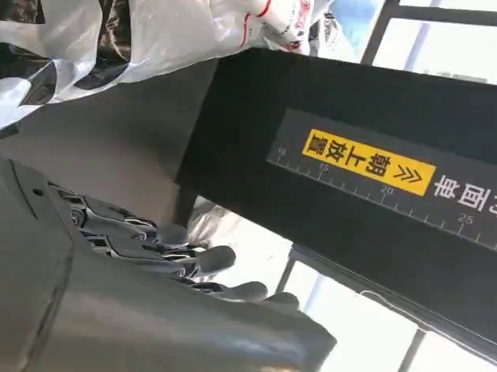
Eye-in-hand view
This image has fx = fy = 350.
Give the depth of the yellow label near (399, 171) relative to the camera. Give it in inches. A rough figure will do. I'd say 9 in.
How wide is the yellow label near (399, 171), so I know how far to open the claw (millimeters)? About 22 mm across.
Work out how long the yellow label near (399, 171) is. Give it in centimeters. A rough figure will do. About 9 cm.
